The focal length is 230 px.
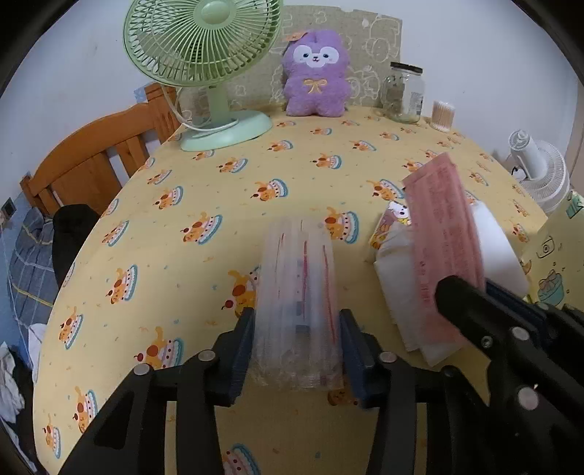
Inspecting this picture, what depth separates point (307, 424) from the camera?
0.295 feet

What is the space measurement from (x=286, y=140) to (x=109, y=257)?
27.8 cm

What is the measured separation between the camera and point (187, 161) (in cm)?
28.6

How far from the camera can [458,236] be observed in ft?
0.259

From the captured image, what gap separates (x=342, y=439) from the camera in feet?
0.272

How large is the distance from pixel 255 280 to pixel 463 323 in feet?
0.406

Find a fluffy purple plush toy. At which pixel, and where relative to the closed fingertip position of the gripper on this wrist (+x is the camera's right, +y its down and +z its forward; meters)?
(316,82), offset (0.041, -0.365, 0.206)

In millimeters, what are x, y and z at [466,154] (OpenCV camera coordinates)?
(318, -187, 295)

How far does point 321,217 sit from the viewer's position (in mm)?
186

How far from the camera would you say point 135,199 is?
232 millimetres

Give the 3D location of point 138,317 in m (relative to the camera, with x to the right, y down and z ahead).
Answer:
(-0.113, 0.045, 0.130)

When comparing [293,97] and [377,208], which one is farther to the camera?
[293,97]

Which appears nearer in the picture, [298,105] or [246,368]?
[246,368]

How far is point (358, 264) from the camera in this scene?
153mm

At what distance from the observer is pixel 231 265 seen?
6.22 inches

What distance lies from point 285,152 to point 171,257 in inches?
7.77

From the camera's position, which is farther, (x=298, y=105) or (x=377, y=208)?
(x=298, y=105)

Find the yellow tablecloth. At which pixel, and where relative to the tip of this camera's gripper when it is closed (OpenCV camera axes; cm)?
(204, 183), offset (-10.3, -11.8, 10.5)

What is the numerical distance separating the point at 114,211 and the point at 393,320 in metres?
0.328

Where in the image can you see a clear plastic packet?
(298, 303)

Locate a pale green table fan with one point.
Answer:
[204, 48]
